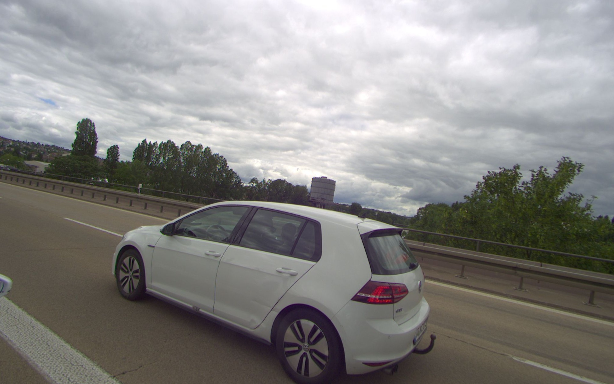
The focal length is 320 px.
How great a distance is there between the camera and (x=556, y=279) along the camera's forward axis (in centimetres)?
724

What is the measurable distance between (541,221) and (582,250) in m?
1.54

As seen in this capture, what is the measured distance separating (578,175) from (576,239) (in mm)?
2234

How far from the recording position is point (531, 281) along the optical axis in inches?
337

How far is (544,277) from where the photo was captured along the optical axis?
24.1 ft

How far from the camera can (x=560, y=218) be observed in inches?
376

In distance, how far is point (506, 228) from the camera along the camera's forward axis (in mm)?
10141

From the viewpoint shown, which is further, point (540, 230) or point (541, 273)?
point (540, 230)

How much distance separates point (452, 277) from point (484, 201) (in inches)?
381

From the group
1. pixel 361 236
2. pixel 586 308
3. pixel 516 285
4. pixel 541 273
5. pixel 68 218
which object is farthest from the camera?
pixel 68 218

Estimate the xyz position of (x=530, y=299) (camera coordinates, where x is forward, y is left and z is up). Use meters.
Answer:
(7.04, -4.95, -2.13)

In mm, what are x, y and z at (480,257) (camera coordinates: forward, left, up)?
(8041, -4375, -1399)

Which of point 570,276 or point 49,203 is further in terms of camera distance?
point 49,203

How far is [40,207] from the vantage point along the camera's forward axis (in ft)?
39.2

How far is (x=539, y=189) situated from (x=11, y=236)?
44.4ft

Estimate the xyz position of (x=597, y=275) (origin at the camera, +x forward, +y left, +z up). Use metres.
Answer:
(7.81, -7.15, -1.77)

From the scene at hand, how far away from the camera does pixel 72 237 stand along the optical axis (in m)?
7.22

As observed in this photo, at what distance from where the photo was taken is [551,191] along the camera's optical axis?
9128 mm

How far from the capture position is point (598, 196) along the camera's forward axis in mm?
12124

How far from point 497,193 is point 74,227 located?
13378 millimetres

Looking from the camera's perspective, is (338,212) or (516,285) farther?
(516,285)

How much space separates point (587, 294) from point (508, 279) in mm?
1697

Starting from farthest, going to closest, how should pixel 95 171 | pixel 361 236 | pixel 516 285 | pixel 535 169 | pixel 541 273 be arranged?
pixel 95 171 > pixel 535 169 > pixel 516 285 > pixel 541 273 > pixel 361 236
